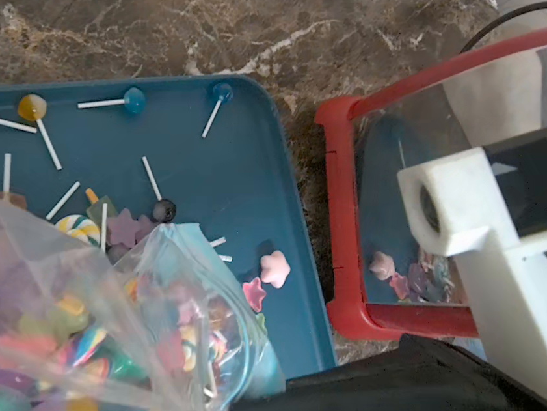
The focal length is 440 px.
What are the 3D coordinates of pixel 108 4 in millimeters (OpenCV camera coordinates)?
(-111, -126, 275)

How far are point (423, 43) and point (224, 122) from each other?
0.935 ft

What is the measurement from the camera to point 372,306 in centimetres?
32.8

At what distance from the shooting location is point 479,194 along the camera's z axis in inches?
6.15

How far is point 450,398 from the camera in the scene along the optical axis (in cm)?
14.9

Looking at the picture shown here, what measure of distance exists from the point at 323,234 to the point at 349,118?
0.089m

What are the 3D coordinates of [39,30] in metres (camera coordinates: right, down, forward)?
(-0.143, -0.100, 0.244)

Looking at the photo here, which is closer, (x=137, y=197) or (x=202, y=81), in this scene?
(x=137, y=197)

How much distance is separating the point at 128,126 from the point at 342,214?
0.168 metres

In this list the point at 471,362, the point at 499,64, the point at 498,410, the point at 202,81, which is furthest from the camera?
the point at 202,81

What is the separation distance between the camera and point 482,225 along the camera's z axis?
15.5 cm

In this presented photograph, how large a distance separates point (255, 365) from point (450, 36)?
482 millimetres

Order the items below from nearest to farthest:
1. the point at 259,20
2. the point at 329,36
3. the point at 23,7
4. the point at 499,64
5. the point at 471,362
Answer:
the point at 471,362
the point at 23,7
the point at 499,64
the point at 259,20
the point at 329,36

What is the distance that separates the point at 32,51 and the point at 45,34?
0.046ft

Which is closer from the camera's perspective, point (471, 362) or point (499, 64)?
point (471, 362)

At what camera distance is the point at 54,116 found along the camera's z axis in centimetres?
24.0

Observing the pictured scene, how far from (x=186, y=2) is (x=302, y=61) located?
0.113 meters

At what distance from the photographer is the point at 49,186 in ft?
0.764

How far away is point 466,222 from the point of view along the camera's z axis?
156 millimetres

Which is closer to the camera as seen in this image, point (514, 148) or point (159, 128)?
point (514, 148)

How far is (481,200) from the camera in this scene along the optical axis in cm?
15.6

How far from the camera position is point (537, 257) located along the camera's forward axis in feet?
0.512

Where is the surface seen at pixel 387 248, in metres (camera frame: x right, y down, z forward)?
(0.075, 0.027, 0.319)
